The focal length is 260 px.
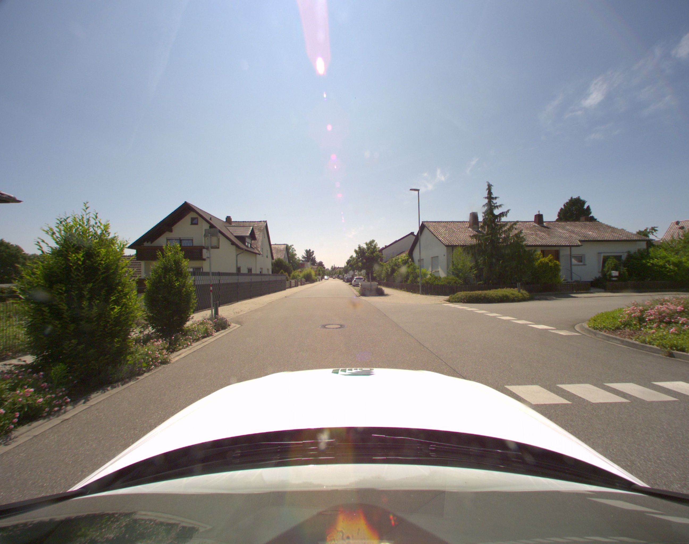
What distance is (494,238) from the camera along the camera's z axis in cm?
1861

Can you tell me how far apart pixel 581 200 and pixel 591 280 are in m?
60.2

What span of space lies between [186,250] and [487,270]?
2498 cm

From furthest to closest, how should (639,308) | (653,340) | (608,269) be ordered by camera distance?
(608,269), (639,308), (653,340)

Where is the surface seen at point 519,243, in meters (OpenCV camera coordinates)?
(11.82, -1.86, 17.86)

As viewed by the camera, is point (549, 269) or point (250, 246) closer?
point (549, 269)

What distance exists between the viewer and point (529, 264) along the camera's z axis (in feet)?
58.3

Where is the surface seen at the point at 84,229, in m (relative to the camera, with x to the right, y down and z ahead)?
(-4.31, -0.65, 4.19)

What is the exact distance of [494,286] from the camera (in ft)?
58.9

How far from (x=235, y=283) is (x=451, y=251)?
16.8 meters

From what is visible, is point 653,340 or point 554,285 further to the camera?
point 554,285

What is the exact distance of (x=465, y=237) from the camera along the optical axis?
22463 mm

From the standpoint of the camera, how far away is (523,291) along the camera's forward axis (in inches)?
618

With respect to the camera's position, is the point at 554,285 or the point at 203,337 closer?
the point at 203,337

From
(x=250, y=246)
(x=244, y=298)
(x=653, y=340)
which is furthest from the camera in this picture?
(x=250, y=246)

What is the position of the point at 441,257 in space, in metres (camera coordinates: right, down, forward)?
(8.13, -1.10, 22.66)

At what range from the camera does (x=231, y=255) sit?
78.4 ft

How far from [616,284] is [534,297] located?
925 centimetres

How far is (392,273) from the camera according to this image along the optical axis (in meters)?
32.6

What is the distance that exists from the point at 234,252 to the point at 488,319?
22111 millimetres

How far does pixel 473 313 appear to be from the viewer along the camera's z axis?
1041cm

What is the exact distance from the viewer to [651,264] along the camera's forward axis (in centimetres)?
2128

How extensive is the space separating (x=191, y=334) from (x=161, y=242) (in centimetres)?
2302
